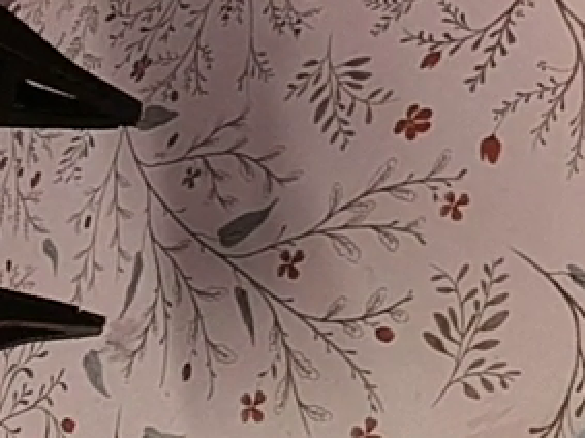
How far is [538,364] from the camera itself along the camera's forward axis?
223 millimetres

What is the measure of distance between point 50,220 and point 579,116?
0.313 meters

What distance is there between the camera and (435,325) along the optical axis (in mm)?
251

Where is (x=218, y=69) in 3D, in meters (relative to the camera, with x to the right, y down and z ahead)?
(-0.042, -0.082, 0.382)

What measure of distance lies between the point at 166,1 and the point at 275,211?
0.205 metres

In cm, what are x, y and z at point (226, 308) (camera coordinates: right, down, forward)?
(-2.9, 4.0, 31.1)

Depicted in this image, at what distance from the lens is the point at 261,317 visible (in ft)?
0.978

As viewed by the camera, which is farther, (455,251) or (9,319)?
(455,251)

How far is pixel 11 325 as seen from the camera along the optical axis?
0.783 feet

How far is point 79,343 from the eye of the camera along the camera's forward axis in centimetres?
36.1

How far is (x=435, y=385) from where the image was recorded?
24.2cm

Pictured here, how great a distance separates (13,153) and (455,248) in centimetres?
35.0

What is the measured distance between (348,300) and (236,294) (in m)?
0.058

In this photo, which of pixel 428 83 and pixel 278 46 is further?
pixel 278 46

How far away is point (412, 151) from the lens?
28.6 centimetres

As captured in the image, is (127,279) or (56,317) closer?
(56,317)

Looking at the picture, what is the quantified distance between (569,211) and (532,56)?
7.2 centimetres

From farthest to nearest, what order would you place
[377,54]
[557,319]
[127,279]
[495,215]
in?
[127,279]
[377,54]
[495,215]
[557,319]

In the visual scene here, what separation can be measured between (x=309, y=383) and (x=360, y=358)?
0.95 inches

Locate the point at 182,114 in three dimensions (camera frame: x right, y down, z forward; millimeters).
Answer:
(-61, -57, 384)

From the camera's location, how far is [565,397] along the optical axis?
213 mm

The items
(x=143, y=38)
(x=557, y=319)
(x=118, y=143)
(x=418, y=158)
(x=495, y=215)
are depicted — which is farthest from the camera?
(x=143, y=38)

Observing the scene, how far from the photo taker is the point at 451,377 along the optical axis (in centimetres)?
23.9
